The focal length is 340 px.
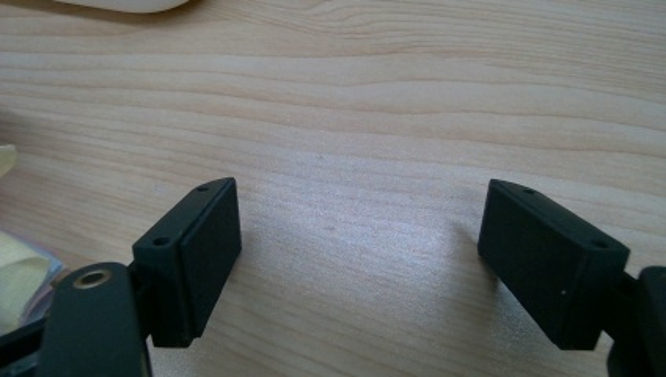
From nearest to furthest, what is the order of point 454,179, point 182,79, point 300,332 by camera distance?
point 300,332 < point 454,179 < point 182,79

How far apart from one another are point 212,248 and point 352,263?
0.146 feet

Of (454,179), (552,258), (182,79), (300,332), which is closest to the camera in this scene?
(552,258)

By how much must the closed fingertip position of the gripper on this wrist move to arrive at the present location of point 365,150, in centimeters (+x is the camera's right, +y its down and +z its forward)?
(0.2, -2.0, 0.5)

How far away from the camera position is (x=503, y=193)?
81 mm

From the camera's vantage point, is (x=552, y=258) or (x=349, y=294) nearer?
(x=552, y=258)

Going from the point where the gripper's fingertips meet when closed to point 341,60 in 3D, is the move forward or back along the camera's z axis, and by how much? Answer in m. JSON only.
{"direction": "forward", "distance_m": 0.026}

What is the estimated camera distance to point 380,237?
0.10 metres

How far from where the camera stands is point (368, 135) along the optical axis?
121 mm

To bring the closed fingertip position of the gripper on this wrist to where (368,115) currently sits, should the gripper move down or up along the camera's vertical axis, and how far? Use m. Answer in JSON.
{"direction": "up", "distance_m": 0.033}

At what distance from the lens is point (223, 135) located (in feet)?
0.40

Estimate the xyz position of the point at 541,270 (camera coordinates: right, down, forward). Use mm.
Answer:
(43, 17, 70)

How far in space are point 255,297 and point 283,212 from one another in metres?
0.03

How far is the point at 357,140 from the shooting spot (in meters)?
0.12

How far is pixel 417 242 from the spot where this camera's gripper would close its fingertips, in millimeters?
22

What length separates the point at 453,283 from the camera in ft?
0.32

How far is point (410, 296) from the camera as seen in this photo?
0.10 meters

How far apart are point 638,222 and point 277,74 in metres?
0.13

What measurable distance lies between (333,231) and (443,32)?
0.10 meters

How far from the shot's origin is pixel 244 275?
97mm

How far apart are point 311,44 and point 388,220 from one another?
8.4 centimetres

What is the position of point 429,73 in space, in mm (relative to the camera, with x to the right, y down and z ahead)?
(39, -46, 136)

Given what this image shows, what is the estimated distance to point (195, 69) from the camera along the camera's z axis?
0.14 metres

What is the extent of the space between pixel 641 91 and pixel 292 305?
15.4 centimetres

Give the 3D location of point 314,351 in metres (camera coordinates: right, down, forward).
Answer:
(-0.005, 0.042, 0.088)

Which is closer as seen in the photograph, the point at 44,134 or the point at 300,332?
the point at 300,332

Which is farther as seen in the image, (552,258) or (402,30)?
(402,30)
